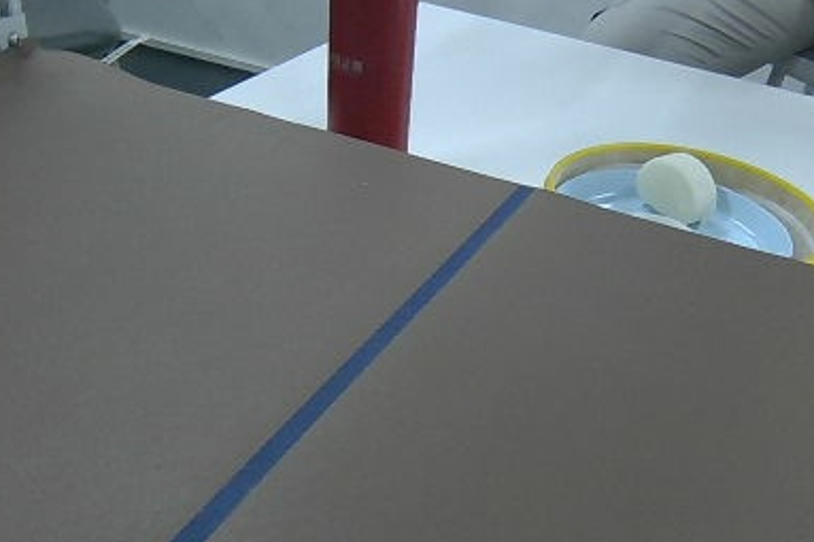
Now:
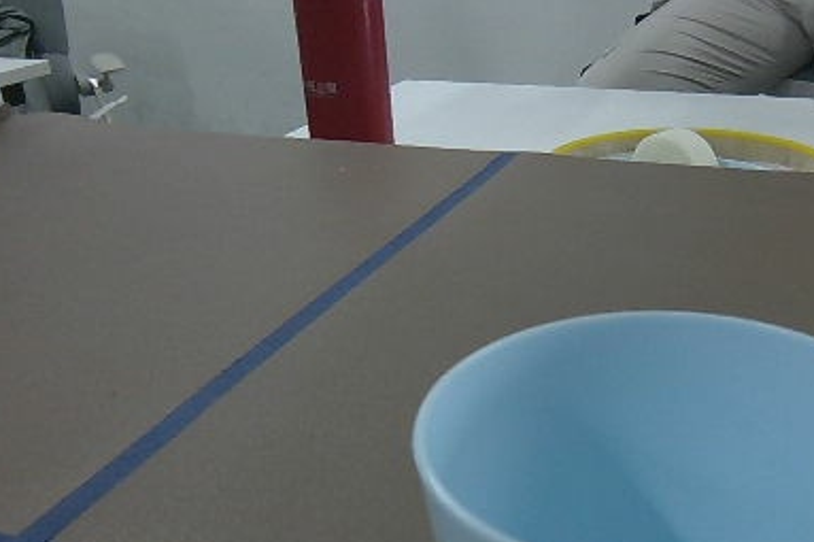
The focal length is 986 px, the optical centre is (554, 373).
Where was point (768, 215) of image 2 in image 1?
[757, 318]
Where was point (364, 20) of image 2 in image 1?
[397, 6]
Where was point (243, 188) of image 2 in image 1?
[268, 196]
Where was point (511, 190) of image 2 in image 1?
[524, 242]
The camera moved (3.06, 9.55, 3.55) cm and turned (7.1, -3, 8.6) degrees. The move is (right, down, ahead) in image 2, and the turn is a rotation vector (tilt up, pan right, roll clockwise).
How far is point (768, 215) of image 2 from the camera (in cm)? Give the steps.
In image 1: (757, 318)
Lens distortion: small
With the camera's turn undone = (757, 318) rotated by (-7.1, 3, -8.6) degrees = (810, 406)
Shift in y = 406 − 215 = 191 px
Pixels from centre = 406 − 373 = 33 px
Depth = (focal length × move down − pixels from centre × move ahead) / shift = (986 × 9.55 − 33 × 3.55) / 191 = (9416.3 − 117.15) / 191 = 9299.15 / 191 = 48.7 cm
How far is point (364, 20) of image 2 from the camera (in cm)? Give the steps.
In image 1: (397, 6)
Lens distortion: small
With the camera's turn undone = (397, 6) rotated by (-7.1, 3, -8.6) degrees = (412, 164)
Shift in y = 164 − 20 = 144 px
Pixels from centre = 164 − 373 = -209 px
Depth = (focal length × move down − pixels from centre × move ahead) / shift = (986 × 9.55 − (-209) × 3.55) / 144 = (9416.3 − (-741.95)) / 144 = 10158.25 / 144 = 70.5 cm
